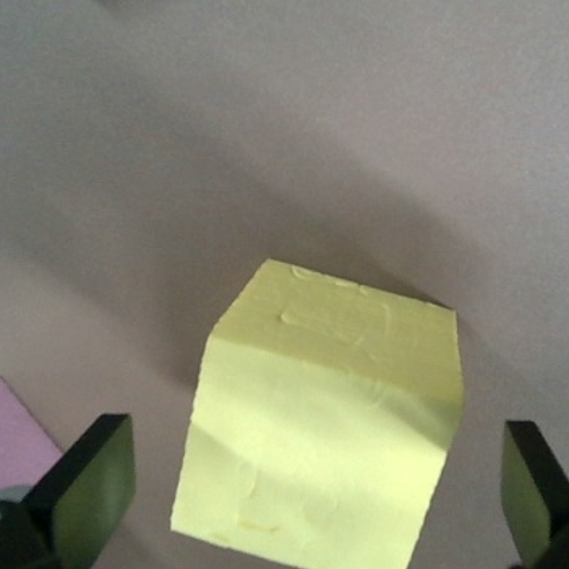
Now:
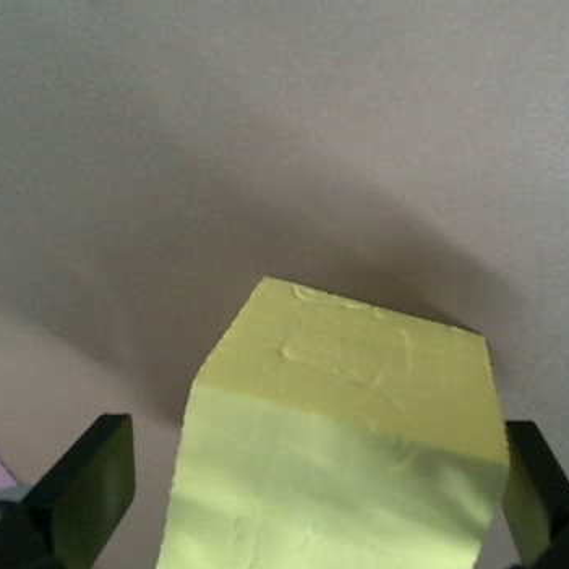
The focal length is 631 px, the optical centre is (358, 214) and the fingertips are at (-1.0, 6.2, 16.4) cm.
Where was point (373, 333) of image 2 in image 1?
[358, 305]
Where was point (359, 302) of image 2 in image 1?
[347, 281]
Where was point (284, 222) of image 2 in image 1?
[284, 212]
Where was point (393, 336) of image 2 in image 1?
[375, 308]
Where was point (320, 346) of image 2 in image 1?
[312, 313]
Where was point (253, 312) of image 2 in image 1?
[257, 286]
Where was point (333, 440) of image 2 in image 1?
[321, 383]
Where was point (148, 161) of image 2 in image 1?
[169, 160]
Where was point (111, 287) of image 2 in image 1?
[135, 267]
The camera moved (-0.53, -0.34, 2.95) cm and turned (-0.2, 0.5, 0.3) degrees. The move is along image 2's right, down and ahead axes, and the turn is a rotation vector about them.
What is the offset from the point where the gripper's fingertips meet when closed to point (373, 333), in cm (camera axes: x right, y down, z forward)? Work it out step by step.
In image 1: (358, 305)
Lens distortion: small
With the camera's turn undone = (358, 305) rotated by (0.2, -0.5, -0.3) degrees = (353, 303)
Parallax in y = 303 − 333 = -30 px
Pixels from centre = 303 − 214 = 89 px
Depth = (focal length × move down − pixels from centre × move ahead) / parallax = (631 × (-0.34) − 89 × 2.95) / (-30) = (-214.54 − 262.55) / (-30) = -477.09 / (-30) = 15.9 cm
Right of the camera = (x − centre x) × depth / focal length = (373 − 358) × 15.9 / 631 = 0.4 cm
Down from the camera = (y − centre y) × depth / focal length = (333 − 214) × 15.9 / 631 = 3.0 cm
From the fingertips = (right, down, depth) − fingertips = (0.4, 3.0, 15.9) − (-1.0, 6.2, 16.4) = (1.4, -3.2, -0.5) cm
Between the fingers? no
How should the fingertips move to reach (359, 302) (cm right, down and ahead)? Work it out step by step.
In image 1: (347, 281)
Lens distortion: small
With the camera's turn undone = (347, 281) rotated by (0.2, -0.5, -0.3) degrees = (342, 279)
Parallax in y = 279 − 302 = -23 px
Pixels from centre = 279 − 214 = 65 px
Depth = (focal length × move down − pixels from centre × move ahead) / parallax = (631 × (-0.34) − 65 × 2.95) / (-23) = (-214.54 − 191.75) / (-23) = -406.29 / (-23) = 17.7 cm
Right of the camera = (x − centre x) × depth / focal length = (359 − 358) × 17.7 / 631 = 0.0 cm
Down from the camera = (y − centre y) × depth / focal length = (302 − 214) × 17.7 / 631 = 2.5 cm
From the fingertips = (right, down, depth) − fingertips = (0.0, 2.5, 17.7) − (-1.0, 6.2, 16.4) = (1.0, -3.7, 1.3) cm
Between the fingers? no
